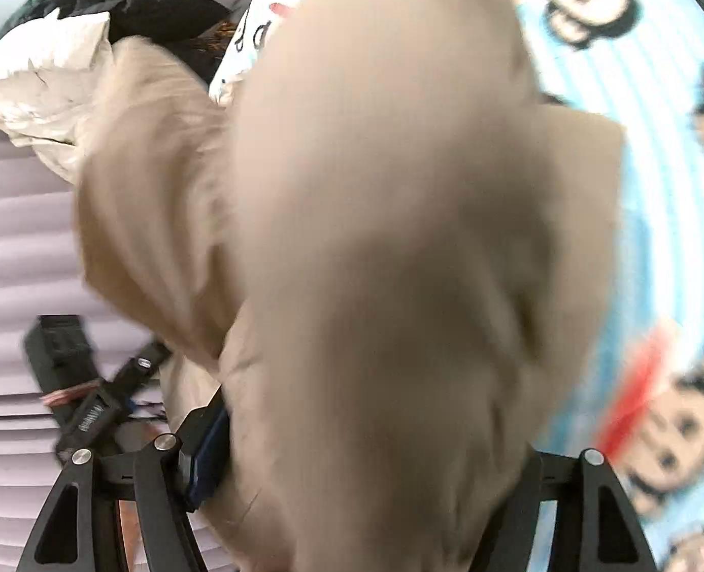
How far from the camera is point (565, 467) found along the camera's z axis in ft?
0.205

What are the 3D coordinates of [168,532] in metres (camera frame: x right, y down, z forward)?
(-0.038, 0.051, 0.041)

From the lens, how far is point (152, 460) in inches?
2.30

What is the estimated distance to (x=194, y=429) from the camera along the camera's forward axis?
7.5cm

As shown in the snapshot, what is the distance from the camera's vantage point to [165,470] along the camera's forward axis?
0.193 feet

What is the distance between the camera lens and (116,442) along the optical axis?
15.2 centimetres

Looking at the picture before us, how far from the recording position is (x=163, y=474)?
0.056 m

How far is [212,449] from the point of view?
72 mm

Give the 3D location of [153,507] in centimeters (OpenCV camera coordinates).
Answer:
(-4.4, 4.9, 4.5)

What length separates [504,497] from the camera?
0.054 metres

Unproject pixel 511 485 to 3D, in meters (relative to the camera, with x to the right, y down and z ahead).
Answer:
(0.039, 0.047, 0.056)

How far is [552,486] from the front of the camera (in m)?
0.059
